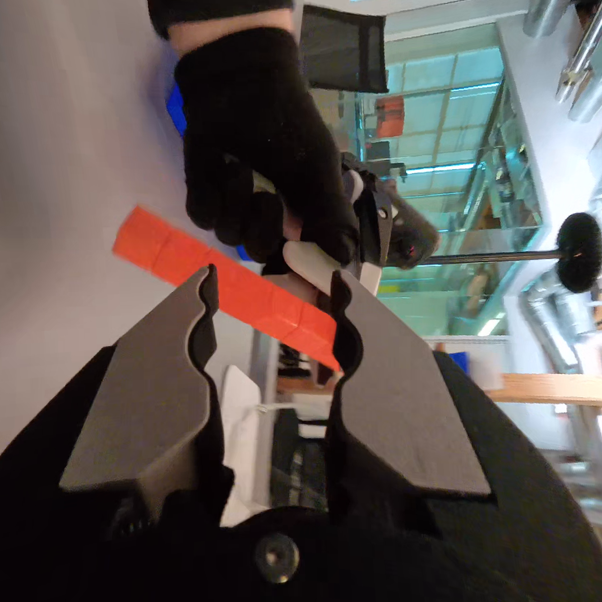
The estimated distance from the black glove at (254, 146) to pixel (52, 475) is 20.4 cm.
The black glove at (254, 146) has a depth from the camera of 22.1 cm.
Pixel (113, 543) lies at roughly 4.8 cm from the camera.
